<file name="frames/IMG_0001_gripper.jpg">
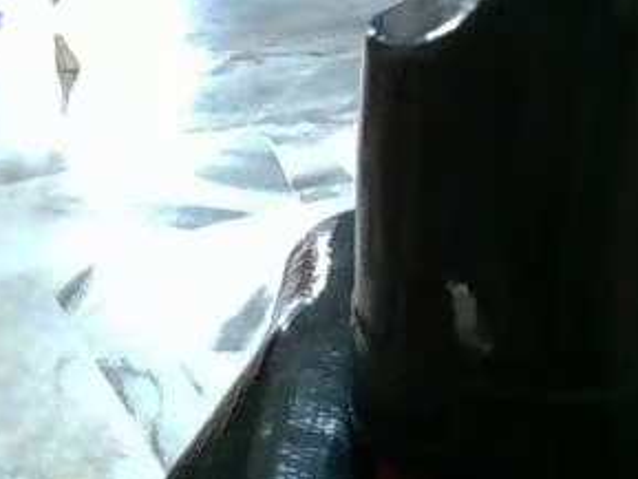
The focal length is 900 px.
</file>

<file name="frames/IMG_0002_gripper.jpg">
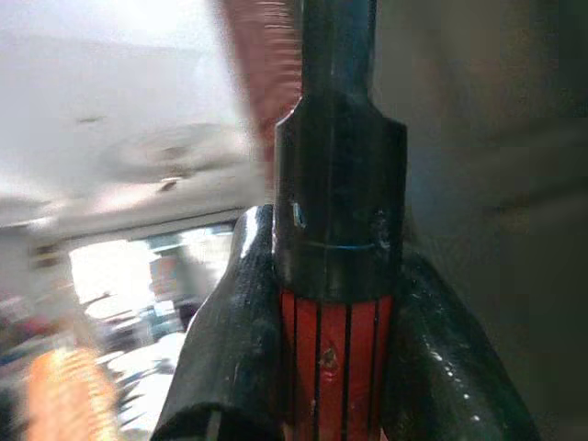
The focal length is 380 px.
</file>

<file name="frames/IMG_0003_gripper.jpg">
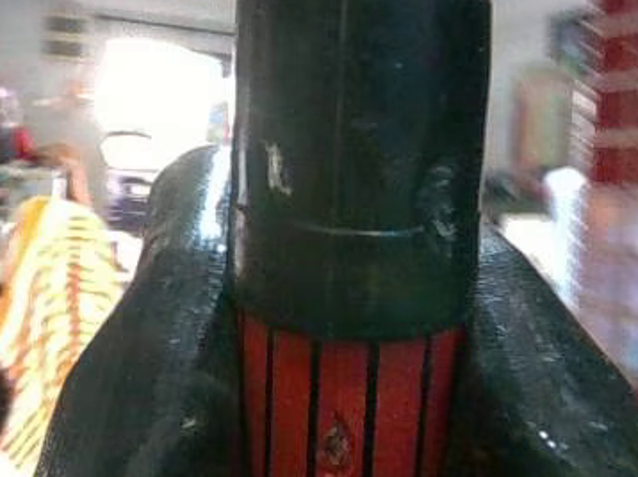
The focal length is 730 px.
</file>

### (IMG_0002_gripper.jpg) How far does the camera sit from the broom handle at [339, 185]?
59 mm.

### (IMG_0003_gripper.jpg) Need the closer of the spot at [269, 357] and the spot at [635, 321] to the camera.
The spot at [269, 357].

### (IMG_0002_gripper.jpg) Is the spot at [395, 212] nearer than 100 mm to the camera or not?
Yes.

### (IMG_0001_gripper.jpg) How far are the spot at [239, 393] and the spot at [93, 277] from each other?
1428 mm.

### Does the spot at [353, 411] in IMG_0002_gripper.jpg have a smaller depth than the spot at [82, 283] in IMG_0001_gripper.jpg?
Yes.

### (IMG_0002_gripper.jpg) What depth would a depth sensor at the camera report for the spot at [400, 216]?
62 mm.

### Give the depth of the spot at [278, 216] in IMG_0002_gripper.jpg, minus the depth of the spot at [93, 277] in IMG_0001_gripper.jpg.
-1388 mm.

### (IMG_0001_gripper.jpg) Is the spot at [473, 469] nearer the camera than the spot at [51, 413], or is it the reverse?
The spot at [473, 469].

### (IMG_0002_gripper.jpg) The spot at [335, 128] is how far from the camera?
59 mm.

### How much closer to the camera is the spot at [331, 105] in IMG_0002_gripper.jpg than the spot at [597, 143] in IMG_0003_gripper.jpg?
672 mm.

